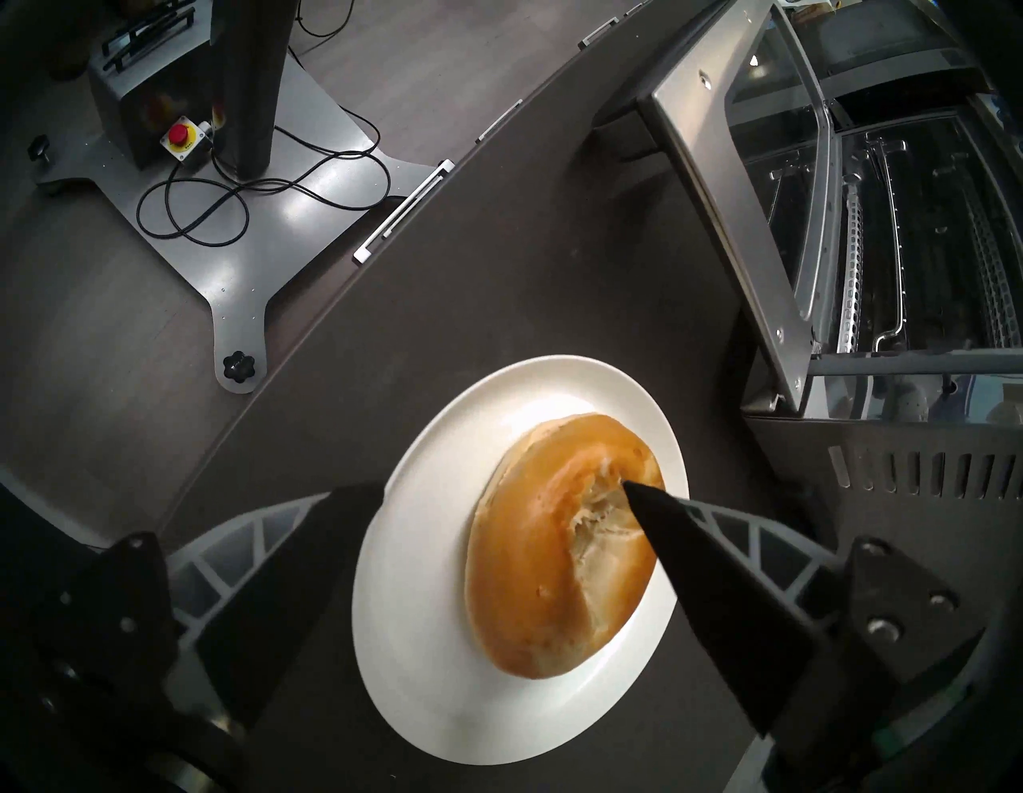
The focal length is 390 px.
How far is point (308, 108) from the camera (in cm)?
80.8
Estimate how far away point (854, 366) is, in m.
0.20
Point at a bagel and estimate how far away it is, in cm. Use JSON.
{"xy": [543, 554], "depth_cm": 12.8}
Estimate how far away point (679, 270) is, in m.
0.24
